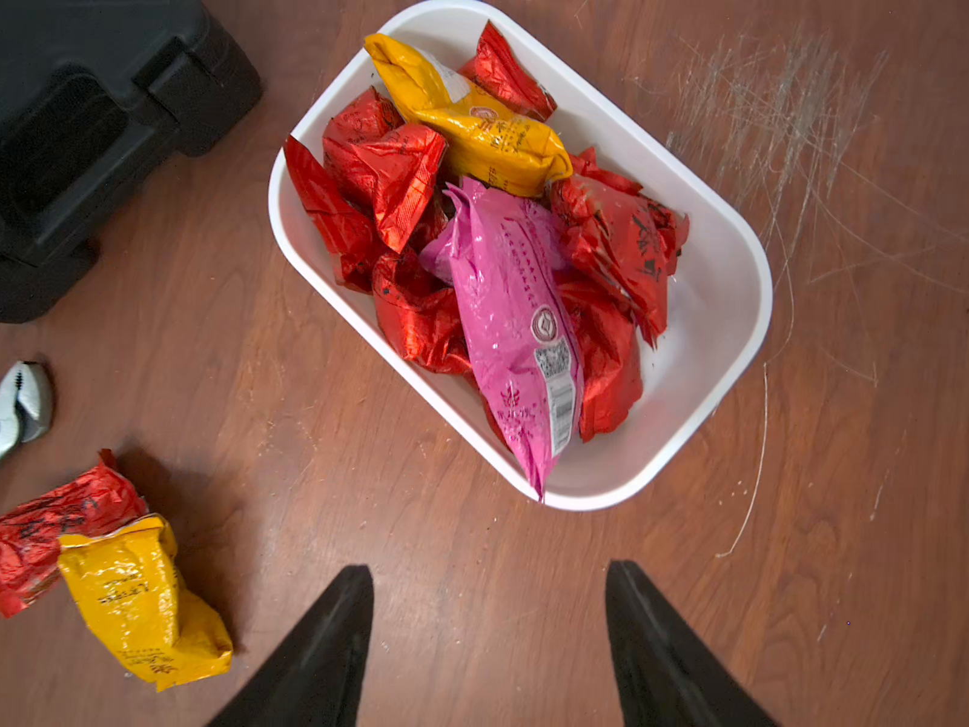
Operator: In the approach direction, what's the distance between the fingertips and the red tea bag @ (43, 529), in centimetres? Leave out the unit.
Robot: 11.7
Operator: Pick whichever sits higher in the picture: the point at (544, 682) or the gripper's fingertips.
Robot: the gripper's fingertips
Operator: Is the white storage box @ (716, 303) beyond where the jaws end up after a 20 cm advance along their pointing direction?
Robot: no
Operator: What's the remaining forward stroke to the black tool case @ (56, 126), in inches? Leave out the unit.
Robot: 7.9
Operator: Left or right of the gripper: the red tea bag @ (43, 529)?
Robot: left
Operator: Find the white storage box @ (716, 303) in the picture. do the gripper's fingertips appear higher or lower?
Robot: lower
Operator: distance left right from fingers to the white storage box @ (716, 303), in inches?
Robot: 4.9 right
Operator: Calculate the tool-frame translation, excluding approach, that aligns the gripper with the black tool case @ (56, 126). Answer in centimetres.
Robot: 25.5 left / 9.5 up
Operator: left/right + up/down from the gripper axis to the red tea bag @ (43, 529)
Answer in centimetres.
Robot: 28.2 left / 11.6 down
